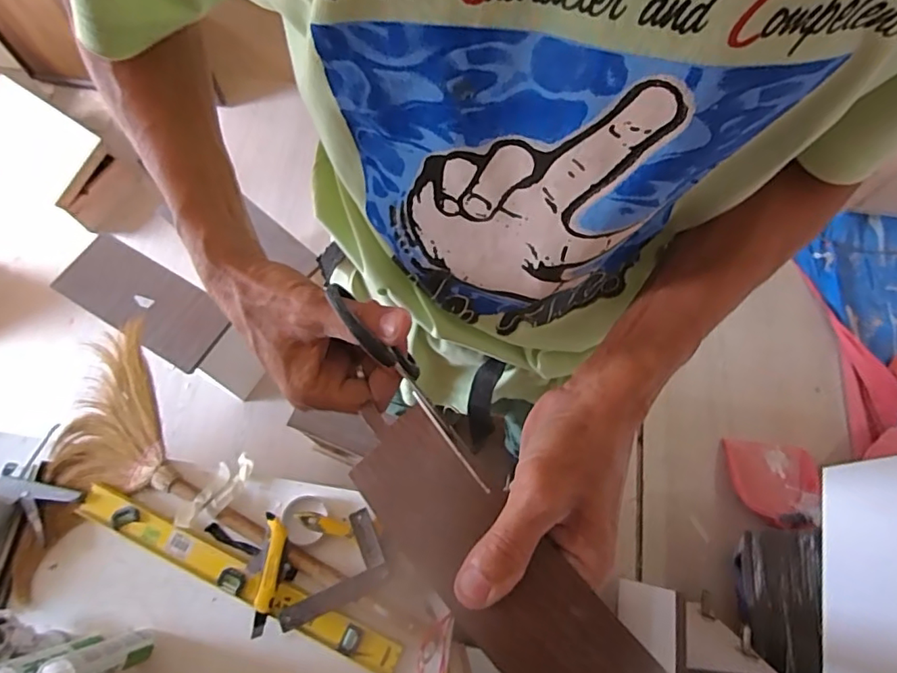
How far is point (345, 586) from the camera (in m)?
0.868
